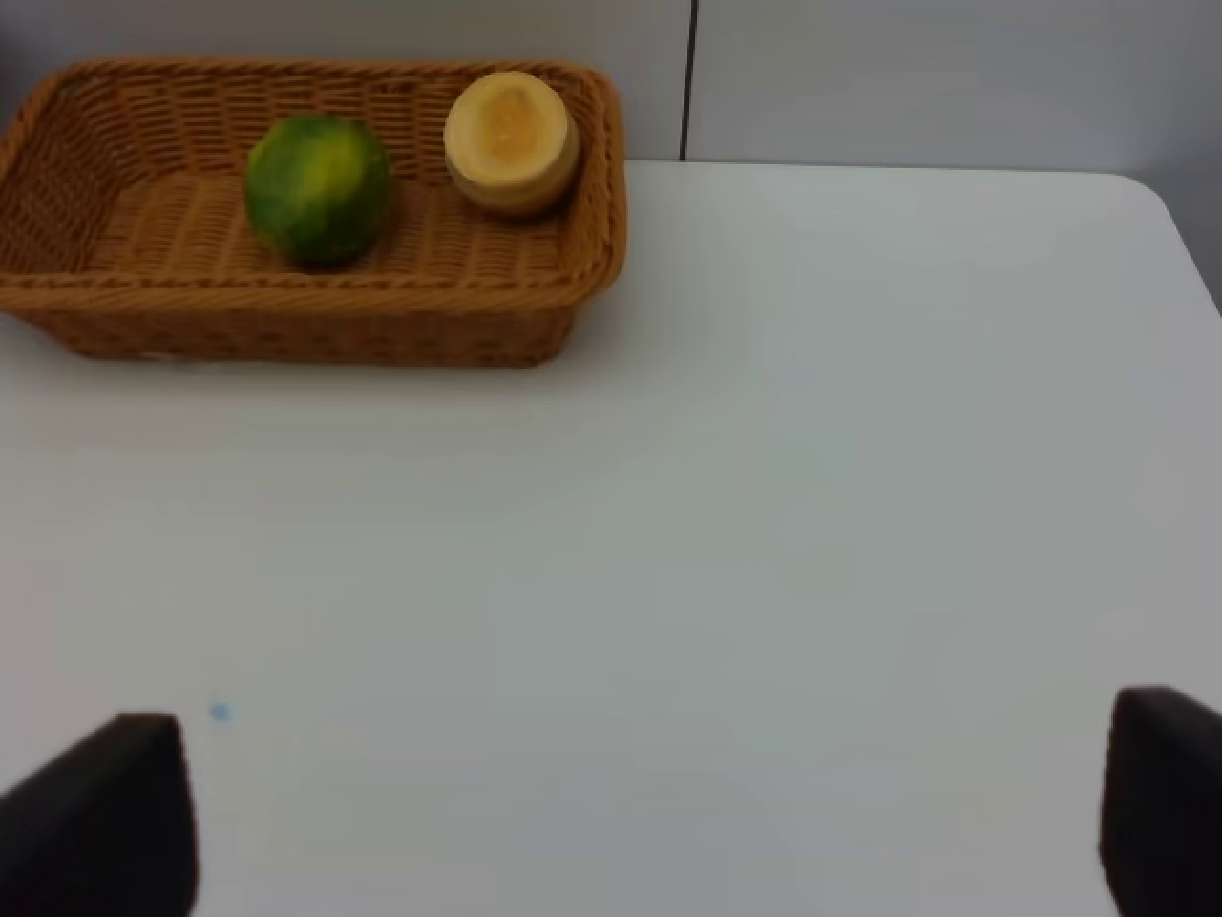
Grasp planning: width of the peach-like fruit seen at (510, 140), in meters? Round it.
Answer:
0.07 meters, roughly.
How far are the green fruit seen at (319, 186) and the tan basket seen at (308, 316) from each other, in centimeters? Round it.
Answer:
The distance is about 8 centimeters.
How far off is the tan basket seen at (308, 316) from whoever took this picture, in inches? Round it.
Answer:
19 inches, roughly.
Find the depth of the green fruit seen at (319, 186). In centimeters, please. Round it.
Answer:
Around 54 centimeters.
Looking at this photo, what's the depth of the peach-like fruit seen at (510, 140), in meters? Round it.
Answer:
Estimated at 0.56 meters.
